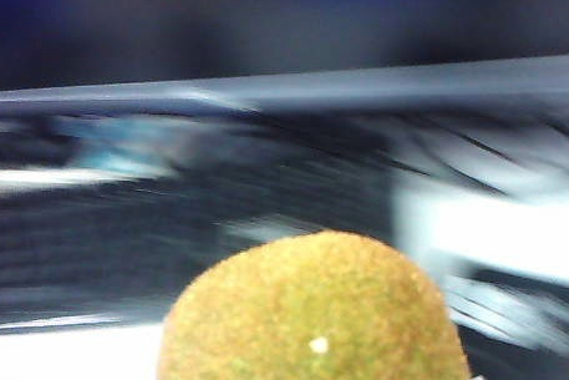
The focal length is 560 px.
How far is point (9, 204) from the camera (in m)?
0.527
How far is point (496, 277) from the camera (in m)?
0.421
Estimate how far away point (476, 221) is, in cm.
46.2
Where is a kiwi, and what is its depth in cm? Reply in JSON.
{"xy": [313, 368], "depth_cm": 8.3}
